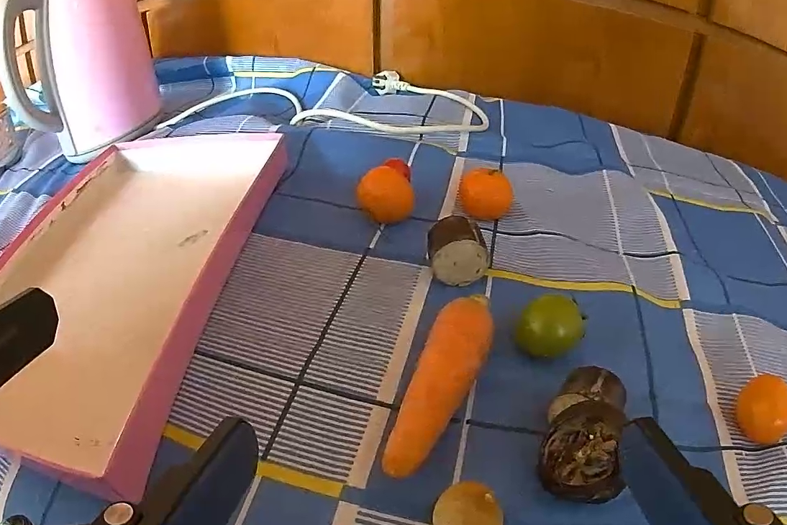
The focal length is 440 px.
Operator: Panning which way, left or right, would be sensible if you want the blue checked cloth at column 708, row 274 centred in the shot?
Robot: Right
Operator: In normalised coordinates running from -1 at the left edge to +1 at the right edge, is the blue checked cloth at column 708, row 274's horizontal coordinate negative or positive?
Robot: Positive
